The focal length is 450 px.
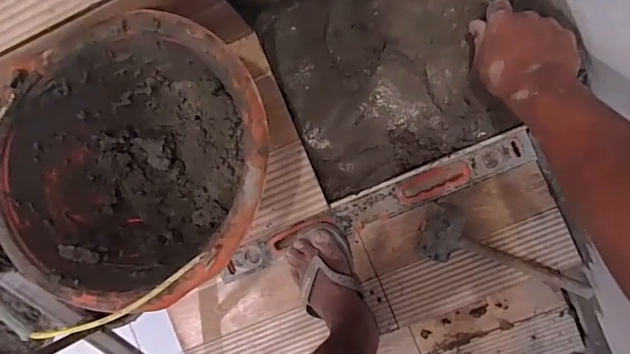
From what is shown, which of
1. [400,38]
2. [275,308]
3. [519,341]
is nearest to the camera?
[400,38]

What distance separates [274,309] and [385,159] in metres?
0.397

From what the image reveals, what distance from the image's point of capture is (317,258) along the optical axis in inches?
30.23

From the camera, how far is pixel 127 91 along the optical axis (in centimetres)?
54.2

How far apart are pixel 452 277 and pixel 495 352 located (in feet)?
1.087

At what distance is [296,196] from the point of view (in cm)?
61.1

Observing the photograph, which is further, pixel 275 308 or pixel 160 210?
pixel 275 308

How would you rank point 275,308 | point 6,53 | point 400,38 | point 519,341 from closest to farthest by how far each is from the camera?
1. point 6,53
2. point 400,38
3. point 275,308
4. point 519,341

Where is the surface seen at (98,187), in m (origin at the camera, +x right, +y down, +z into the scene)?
(-0.273, 0.013, 0.570)

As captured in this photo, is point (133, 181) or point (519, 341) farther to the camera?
point (519, 341)

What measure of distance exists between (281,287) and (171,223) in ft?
1.007

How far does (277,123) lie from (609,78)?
0.379 meters

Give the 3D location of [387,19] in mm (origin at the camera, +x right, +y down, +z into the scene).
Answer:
(96, -207, 596)

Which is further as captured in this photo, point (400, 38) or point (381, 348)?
point (381, 348)

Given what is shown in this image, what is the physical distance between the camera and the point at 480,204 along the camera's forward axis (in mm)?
782

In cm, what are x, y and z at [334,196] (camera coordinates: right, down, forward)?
(2.6, 2.6, 60.9)

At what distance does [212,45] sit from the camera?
1.401 ft

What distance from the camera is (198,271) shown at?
0.421 meters

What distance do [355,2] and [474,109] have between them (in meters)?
0.211

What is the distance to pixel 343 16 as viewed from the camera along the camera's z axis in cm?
60.6

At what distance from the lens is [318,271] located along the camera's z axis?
30.29 inches

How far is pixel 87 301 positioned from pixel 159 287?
87 mm

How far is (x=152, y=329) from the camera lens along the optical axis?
1368 mm
